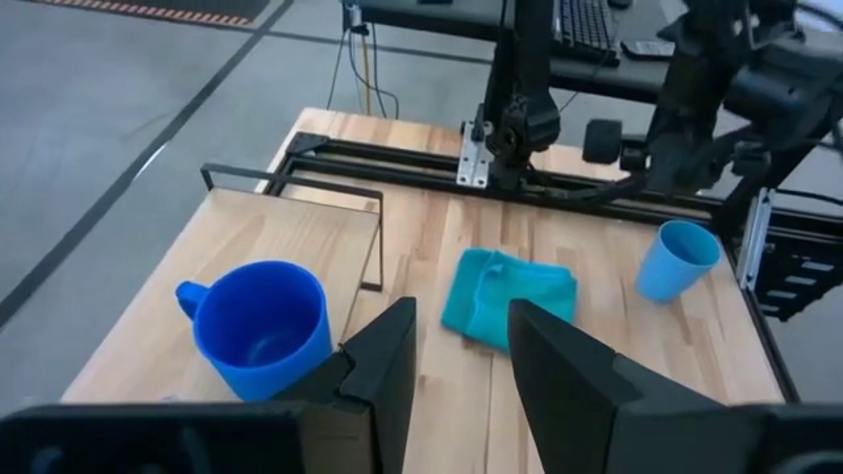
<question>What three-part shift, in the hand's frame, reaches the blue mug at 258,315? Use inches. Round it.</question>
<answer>left by 6 inches, down by 5 inches, forward by 8 inches</answer>
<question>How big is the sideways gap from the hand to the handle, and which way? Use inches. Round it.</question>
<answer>left by 7 inches</answer>
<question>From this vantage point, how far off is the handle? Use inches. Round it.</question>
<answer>12 inches</answer>
